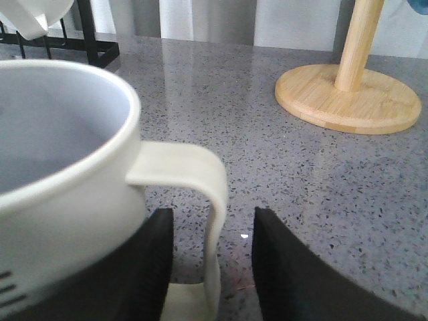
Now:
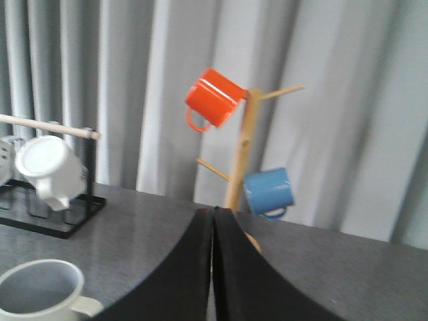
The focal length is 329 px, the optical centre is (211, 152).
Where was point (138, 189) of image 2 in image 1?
[164, 37]
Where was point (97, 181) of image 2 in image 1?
[98, 31]
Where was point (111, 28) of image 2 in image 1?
out of view
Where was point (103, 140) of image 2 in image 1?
out of view
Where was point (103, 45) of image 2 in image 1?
out of view
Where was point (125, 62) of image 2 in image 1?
out of view
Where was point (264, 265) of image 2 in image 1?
on the gripper
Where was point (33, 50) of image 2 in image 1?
out of view
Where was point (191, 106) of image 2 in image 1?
out of view
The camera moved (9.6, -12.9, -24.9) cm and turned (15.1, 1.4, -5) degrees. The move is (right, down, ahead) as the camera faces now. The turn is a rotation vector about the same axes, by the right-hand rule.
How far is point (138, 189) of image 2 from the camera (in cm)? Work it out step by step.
Match in image 1: (164, 37)
Lens distortion: small
Without the rotation = (164, 37) rotated by (-15.1, -1.4, 5) degrees = (165, 124)
Parallax in y = 124 - 189 = -65 px
Pixels from centre = 124 - 152 = -28 px
Depth = (focal length * move down - pixels from centre * move ahead) / parallax = (329 * (-12.9) - (-28) * (-24.9)) / (-65) = (-4244.1 - 697.2) / (-65) = -4941.3 / (-65) = 76.0 cm
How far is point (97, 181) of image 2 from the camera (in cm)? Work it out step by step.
Match in image 1: (98, 31)
Lens distortion: small
Without the rotation = (98, 31) rotated by (-15.1, -1.4, 5) degrees = (103, 113)
Parallax in y = 113 - 181 = -68 px
Pixels from centre = 113 - 152 = -39 px
Depth = (focal length * move down - pixels from centre * move ahead) / parallax = (329 * (-12.9) - (-39) * (-24.9)) / (-68) = (-4244.1 - 971.1) / (-68) = -5215.2 / (-68) = 76.7 cm
